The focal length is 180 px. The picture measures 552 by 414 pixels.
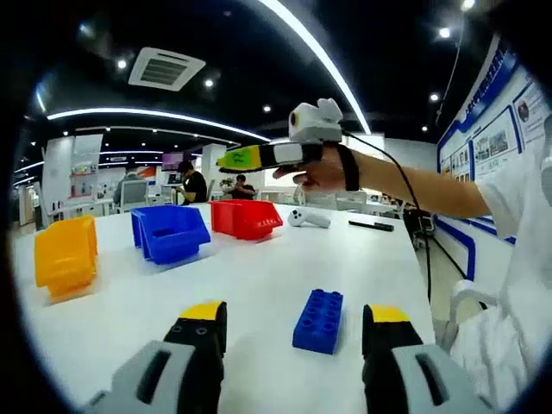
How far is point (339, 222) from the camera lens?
26.90 inches

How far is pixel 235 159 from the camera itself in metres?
0.19

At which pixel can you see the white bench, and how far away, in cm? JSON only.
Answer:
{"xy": [250, 285], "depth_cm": 21.2}

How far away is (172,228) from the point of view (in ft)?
1.15

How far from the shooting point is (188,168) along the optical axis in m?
2.20

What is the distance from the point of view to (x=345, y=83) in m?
2.00

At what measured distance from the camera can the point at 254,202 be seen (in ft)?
1.60

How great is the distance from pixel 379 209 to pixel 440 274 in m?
1.33

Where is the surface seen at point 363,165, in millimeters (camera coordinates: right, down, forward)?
(116, -89, 255)

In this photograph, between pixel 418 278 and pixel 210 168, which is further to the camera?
pixel 210 168

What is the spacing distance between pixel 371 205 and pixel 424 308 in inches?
86.36

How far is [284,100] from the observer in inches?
126.55

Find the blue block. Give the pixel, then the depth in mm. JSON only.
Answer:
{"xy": [318, 321], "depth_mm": 126}

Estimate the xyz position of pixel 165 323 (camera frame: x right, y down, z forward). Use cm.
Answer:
(-11.2, 9.1, 11.8)

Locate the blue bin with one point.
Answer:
[168, 233]

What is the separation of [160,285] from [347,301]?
0.23 metres

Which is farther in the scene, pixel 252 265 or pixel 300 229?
pixel 300 229

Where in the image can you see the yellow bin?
(62,264)

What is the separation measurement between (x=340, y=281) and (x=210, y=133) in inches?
224.06

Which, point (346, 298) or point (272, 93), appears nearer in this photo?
point (346, 298)

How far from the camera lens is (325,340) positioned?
10.8 cm
